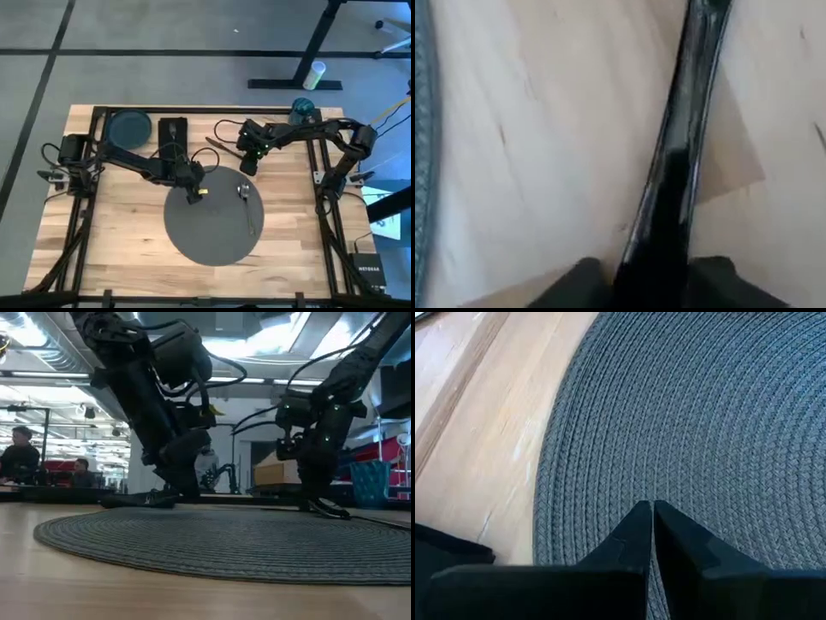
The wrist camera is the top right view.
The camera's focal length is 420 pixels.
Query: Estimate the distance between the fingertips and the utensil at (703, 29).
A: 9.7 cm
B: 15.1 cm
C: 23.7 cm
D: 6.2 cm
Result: D
